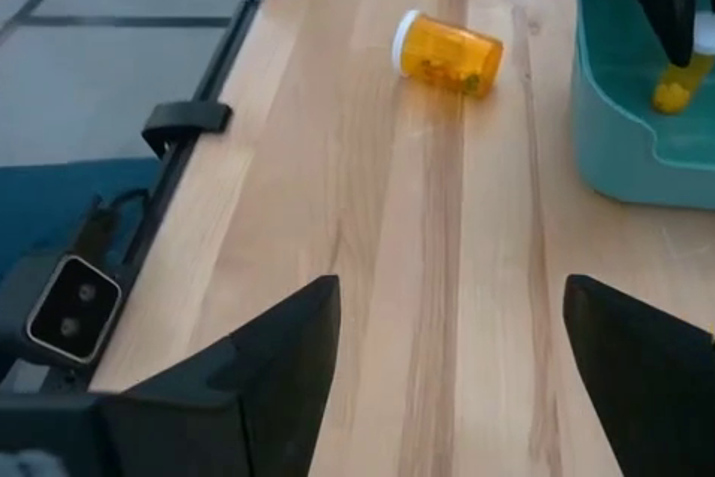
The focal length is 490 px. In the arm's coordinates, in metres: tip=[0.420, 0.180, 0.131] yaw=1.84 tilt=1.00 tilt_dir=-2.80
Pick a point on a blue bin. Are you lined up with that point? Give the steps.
Blue bin: pixel (652, 157)
Where the gripper would land, going straight down: (458, 429)
Gap right in the picture ≈ 0.099 m
Gap up in the picture ≈ 0.108 m
Picture right, in the arm's axes = (cos(yaw), sin(yaw)) = (cos(1.84), sin(1.84)) = (-0.266, 0.964)
Picture up, in the arm's axes = (-sin(yaw), cos(yaw)) = (-0.964, -0.266)
Move = gap right × picture right + gap up × picture up = 0.099 × (-0.266, 0.964) + 0.108 × (-0.964, -0.266) = (-0.130, 0.067) m
Goal = tip + move = (0.420, 0.180) + (-0.130, 0.067) = (0.290, 0.247) m
Length of the move = √((-0.130)² + 0.067²) = 0.146 m
Lined up (within 0.02 m)? 0.146 ≥ 0.02, so no
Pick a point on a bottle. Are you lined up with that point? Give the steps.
Bottle: pixel (447, 56)
Where the gripper would land, going straight down: (458, 429)
Gap right in the picture ≈ 0.007 m, ignoring height (the point only appears left of the landing spot because of the viewpoint)
Gap up in the picture ≈ 0.228 m
Picture right, in the arm's axes = (cos(yaw), sin(yaw)) = (cos(1.84), sin(1.84)) = (-0.266, 0.964)
Picture up, in the arm's axes = (-sin(yaw), cos(yaw)) = (-0.964, -0.266)
Move = gap right × picture right + gap up × picture up = 0.007 × (-0.266, 0.964) + 0.228 × (-0.964, -0.266) = (-0.222, -0.054) m
Goal = tip + move = (0.420, 0.180) + (-0.222, -0.054) = (0.198, 0.126) m
Length of the move = √((-0.222)² + (-0.054)²) = 0.228 m
Lined up (within 0.02 m)? 0.228 ≥ 0.02, so no
